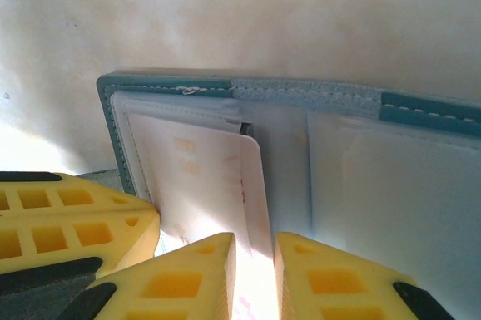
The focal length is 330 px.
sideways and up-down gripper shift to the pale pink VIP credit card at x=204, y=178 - 1.6 centimetres left, then 1.1 centimetres up
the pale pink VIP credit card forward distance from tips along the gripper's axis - 1.8 centimetres
